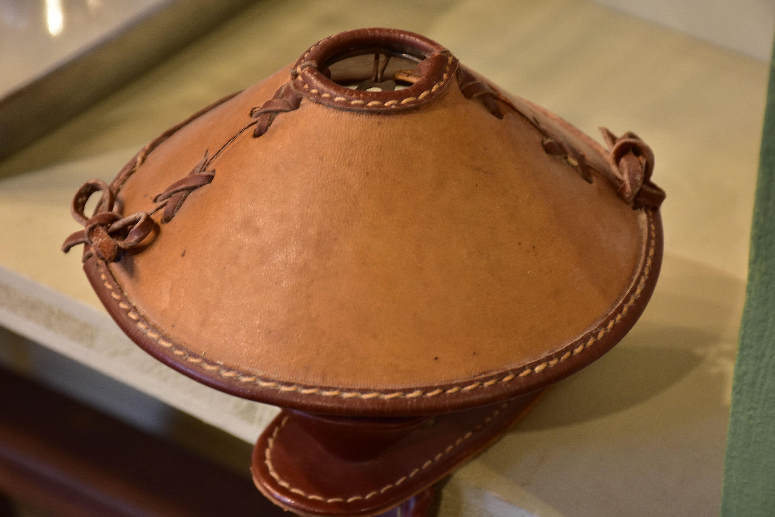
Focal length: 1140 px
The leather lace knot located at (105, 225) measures 3.2 centimetres across.
